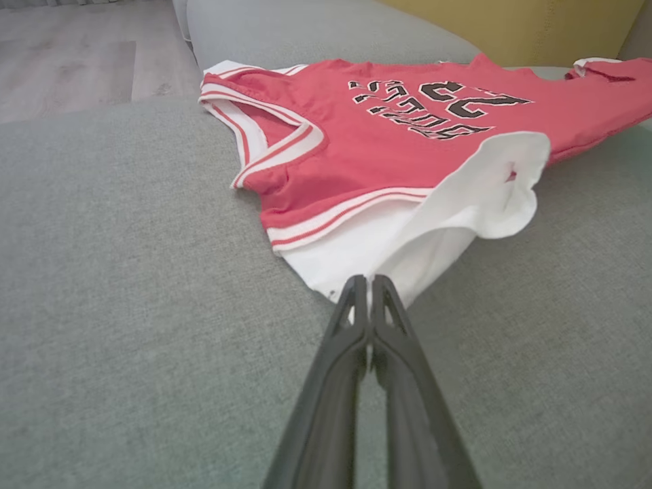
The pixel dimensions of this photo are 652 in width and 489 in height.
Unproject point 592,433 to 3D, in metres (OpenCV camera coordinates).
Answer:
(0.119, 0.085, 0.128)

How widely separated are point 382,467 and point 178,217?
0.554ft

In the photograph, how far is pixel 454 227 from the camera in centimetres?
12.6

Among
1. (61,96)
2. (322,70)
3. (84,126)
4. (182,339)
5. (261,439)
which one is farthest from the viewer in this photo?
(61,96)

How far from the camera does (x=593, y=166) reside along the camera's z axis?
0.829 ft

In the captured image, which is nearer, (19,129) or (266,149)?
(266,149)

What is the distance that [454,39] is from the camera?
0.717 metres

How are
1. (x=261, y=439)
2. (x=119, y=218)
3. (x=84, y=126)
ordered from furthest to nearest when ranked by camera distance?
(x=84, y=126) → (x=119, y=218) → (x=261, y=439)

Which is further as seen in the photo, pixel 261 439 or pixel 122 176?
pixel 122 176

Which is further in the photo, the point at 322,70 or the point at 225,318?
the point at 322,70

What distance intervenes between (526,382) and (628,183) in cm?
21.7

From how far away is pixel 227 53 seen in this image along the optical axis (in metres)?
0.639

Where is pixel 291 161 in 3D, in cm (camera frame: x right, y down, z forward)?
(-2.2, -5.5, 22.9)

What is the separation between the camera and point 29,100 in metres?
1.314

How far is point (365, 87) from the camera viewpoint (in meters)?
0.339

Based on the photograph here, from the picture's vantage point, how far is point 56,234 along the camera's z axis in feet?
0.647

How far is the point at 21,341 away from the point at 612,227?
33.9cm

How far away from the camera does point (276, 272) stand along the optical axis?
0.578ft

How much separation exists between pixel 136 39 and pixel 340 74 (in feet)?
6.889

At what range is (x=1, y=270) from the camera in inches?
7.07

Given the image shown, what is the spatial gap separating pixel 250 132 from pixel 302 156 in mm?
62

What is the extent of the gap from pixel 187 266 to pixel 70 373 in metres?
0.065

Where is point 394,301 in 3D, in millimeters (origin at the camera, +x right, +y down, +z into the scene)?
(19, 15, 87)
